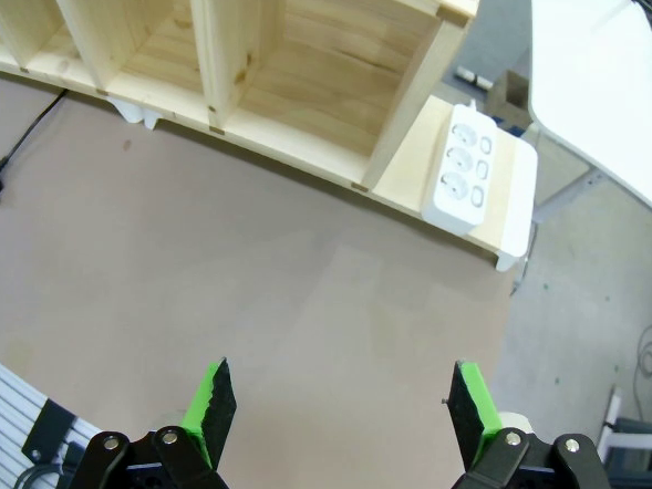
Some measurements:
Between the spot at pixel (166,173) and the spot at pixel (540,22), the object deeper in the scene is the spot at pixel (540,22).
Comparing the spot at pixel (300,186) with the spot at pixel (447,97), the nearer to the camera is the spot at pixel (300,186).
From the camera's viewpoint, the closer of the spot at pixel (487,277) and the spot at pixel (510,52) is the spot at pixel (487,277).
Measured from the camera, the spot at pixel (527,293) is 153 centimeters away.
